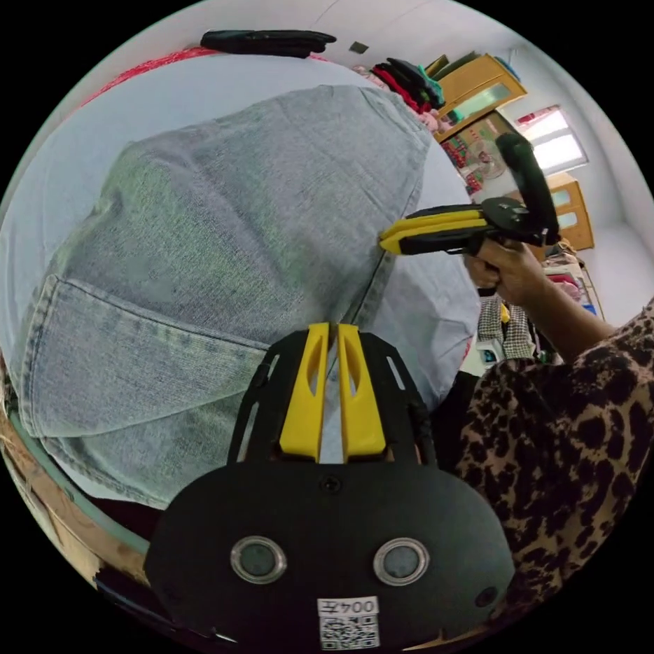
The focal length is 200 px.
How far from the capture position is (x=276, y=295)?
0.159 meters

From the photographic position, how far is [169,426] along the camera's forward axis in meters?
0.108

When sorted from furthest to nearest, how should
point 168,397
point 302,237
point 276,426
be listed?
1. point 302,237
2. point 168,397
3. point 276,426

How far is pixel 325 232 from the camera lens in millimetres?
192

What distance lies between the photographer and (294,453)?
0.195 ft

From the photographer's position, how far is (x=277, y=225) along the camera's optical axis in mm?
161

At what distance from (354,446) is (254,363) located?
0.101 m

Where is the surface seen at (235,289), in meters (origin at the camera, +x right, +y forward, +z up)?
(-0.070, 0.142, 0.029)

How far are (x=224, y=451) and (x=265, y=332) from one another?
0.342 feet

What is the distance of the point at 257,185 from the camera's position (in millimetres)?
151

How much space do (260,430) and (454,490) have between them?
0.223 feet

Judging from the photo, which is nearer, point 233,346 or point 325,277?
point 233,346

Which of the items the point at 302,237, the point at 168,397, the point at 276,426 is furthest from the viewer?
the point at 302,237

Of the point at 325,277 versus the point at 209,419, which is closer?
the point at 209,419

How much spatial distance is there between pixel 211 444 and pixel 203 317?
0.099 metres

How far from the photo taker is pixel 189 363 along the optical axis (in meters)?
0.117

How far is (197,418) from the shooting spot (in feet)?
0.398

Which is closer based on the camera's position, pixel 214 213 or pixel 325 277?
pixel 214 213

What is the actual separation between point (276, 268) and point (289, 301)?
0.030 meters

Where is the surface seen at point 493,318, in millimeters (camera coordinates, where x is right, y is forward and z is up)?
(1181, 1107, 70)

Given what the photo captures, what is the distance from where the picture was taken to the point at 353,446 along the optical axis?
60 millimetres

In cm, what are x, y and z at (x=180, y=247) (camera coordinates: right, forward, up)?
(-11.1, 11.9, 6.1)

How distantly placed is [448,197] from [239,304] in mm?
716
